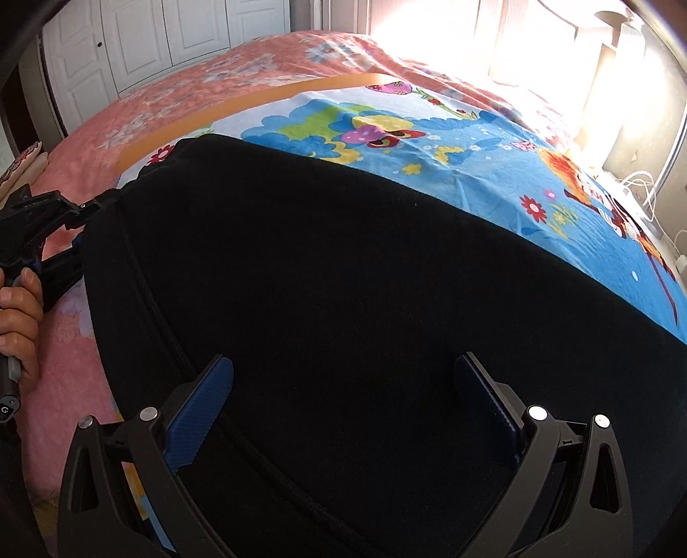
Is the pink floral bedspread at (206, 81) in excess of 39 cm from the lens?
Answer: Yes.
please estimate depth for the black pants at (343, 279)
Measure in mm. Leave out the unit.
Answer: 129
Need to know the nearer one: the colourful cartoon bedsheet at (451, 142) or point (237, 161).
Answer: point (237, 161)
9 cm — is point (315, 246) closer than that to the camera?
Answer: No.
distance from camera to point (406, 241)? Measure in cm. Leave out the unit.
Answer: 13.9
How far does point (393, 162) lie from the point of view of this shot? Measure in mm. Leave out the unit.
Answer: 237
